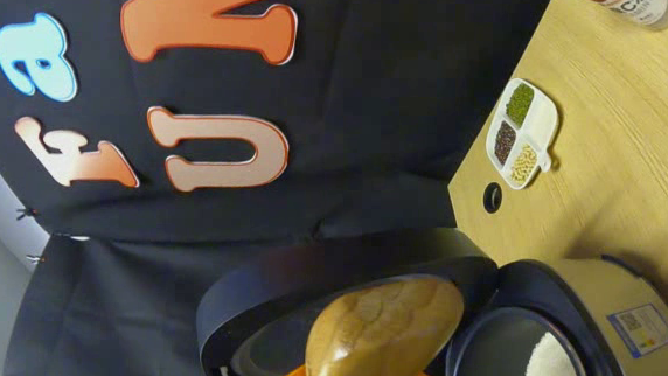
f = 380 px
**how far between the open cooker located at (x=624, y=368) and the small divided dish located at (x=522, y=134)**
46.1 cm

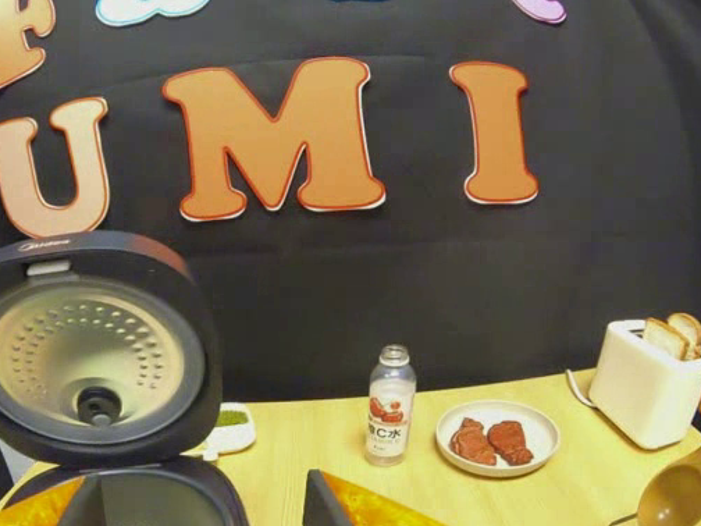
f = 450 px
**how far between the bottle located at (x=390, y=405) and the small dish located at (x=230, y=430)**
29.3 cm

